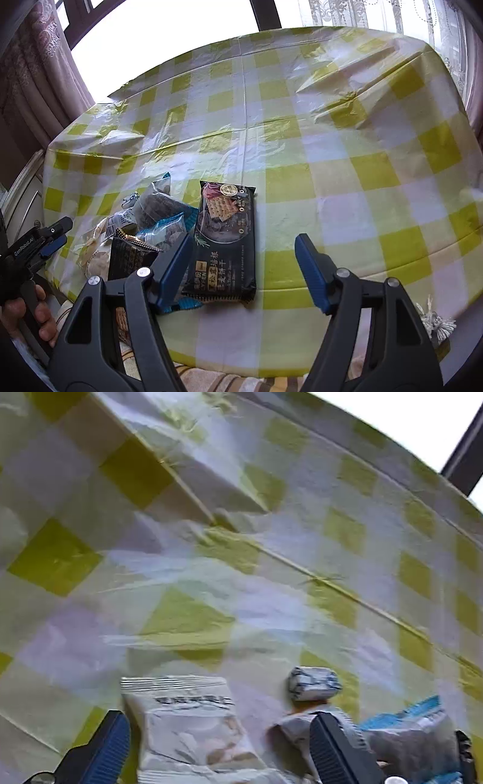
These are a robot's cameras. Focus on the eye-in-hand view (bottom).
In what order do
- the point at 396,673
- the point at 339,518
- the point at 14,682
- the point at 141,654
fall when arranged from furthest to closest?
1. the point at 339,518
2. the point at 396,673
3. the point at 141,654
4. the point at 14,682

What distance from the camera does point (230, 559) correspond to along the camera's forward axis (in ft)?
0.971

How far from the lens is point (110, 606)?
0.208 m

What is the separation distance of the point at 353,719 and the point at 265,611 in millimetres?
110

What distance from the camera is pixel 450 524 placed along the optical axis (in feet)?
1.495

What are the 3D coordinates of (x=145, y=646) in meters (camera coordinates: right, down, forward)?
(-0.060, 0.036, 0.198)

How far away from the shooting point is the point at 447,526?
1.483 feet

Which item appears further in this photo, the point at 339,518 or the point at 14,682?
the point at 339,518

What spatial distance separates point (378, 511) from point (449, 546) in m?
0.141

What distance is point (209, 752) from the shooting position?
13.9cm

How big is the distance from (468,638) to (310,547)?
10.17 inches

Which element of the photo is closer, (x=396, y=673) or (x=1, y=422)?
(x=1, y=422)

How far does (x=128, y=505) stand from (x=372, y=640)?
0.253 m

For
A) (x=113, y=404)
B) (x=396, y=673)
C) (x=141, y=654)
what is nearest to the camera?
(x=141, y=654)

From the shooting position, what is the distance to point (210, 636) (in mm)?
226

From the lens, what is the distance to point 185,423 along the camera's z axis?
1.086ft

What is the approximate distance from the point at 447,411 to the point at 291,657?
27.04 inches

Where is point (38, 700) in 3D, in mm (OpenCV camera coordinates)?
(-107, 56, 143)

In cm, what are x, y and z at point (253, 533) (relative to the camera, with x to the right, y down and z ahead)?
(1.2, -5.5, 33.4)

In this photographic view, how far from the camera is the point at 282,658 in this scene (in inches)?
9.27

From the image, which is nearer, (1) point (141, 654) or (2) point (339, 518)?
(1) point (141, 654)

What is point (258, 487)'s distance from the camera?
1.215ft

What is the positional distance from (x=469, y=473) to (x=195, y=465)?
0.632 metres
